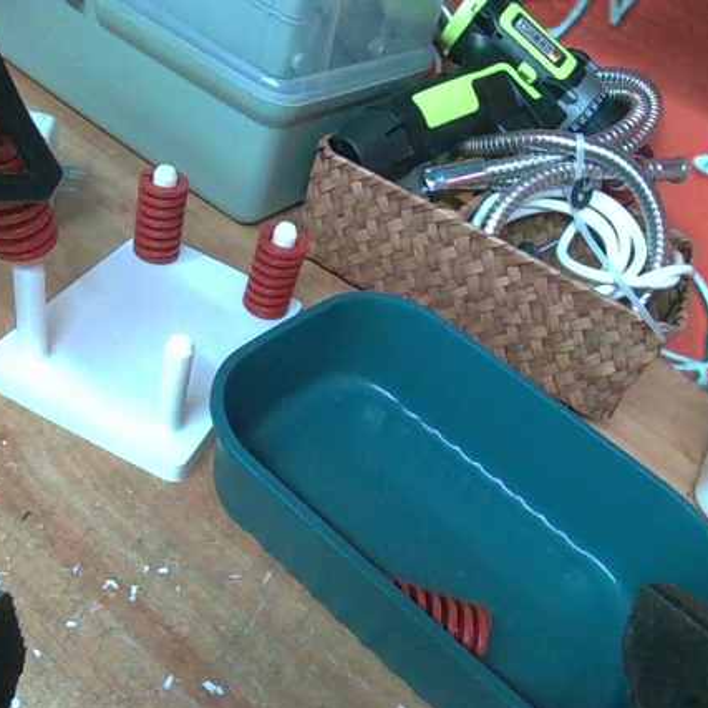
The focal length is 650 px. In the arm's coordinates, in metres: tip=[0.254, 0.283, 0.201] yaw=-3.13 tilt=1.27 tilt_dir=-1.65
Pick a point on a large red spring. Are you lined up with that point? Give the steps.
Large red spring: at (20, 232)
Where the gripper would land, going straight down: below the image
Error right in the image ~ -0.108 m
Error up in the image ~ 0.187 m
Image right, in the arm's axes = (cos(yaw), sin(yaw)) = (cos(-3.13), sin(-3.13)) = (-1.000, -0.012)
Image up, in the arm's axes = (-sin(yaw), cos(yaw)) = (0.012, -1.000)
Move = error right * image right + error up * image up = -0.108 * (-1.000, -0.012) + 0.187 * (0.012, -1.000) = (0.110, -0.186) m
Goal = tip + move = (0.254, 0.283) + (0.110, -0.186) = (0.364, 0.097) m
Distance to move = sqrt(0.110**2 + (-0.186)**2) = 0.216 m
Lined up (within 0.02 m)? 0.216 >= 0.02, so no
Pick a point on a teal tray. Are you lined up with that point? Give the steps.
Teal tray: at (382, 451)
Where the gripper would land, going straight down: below the image
Error right in the image ~ 0.085 m
Error up in the image ~ 0.197 m
Image right, in the arm's axes = (cos(yaw), sin(yaw)) = (cos(-3.13), sin(-3.13)) = (-1.000, -0.012)
Image up, in the arm's axes = (-sin(yaw), cos(yaw)) = (0.012, -1.000)
Move = error right * image right + error up * image up = 0.085 * (-1.000, -0.012) + 0.197 * (0.012, -1.000) = (-0.083, -0.198) m
Goal = tip + move = (0.254, 0.283) + (-0.083, -0.198) = (0.171, 0.085) m
Distance to move = sqrt((-0.083)**2 + (-0.198)**2) = 0.215 m
Lined up (within 0.02 m)? 0.215 >= 0.02, so no
